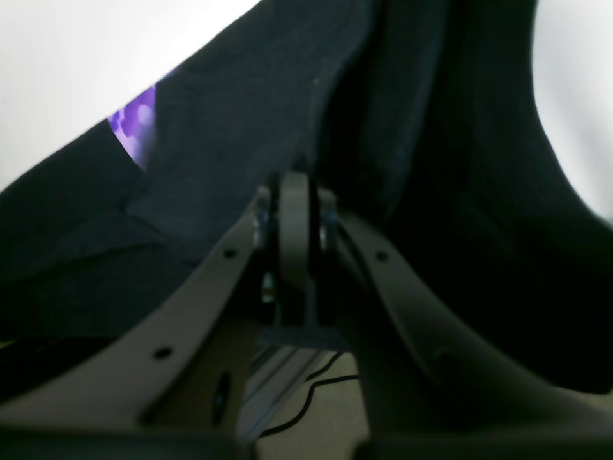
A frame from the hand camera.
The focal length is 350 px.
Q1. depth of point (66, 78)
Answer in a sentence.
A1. Relative to the camera, point (66, 78) sits at a depth of 29 centimetres.

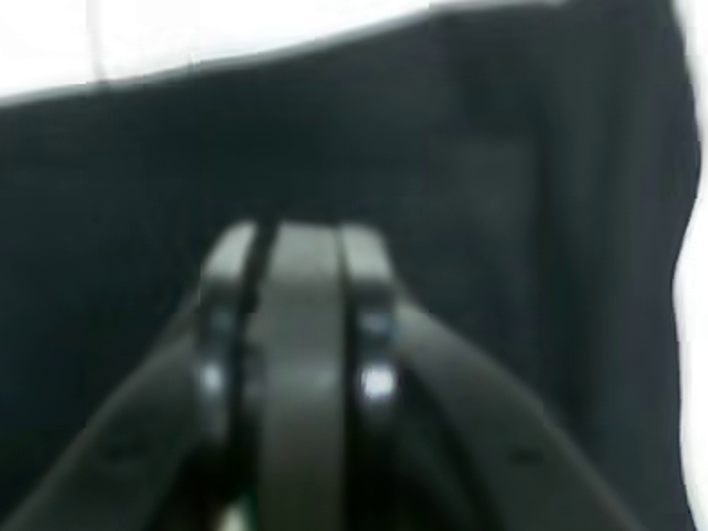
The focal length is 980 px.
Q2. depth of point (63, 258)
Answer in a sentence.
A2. Relative to the camera, point (63, 258) sits at a depth of 19 centimetres.

